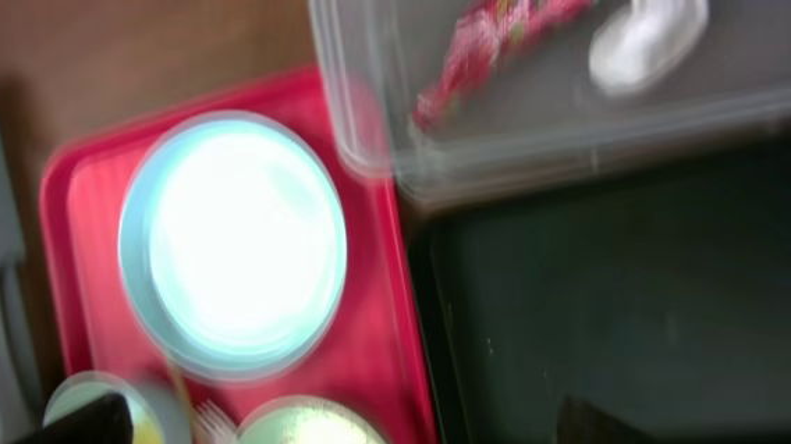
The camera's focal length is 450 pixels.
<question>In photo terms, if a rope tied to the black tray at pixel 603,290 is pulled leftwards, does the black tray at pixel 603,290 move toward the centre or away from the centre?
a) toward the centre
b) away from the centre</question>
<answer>a</answer>
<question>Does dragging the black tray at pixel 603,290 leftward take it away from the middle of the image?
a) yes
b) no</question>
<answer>b</answer>
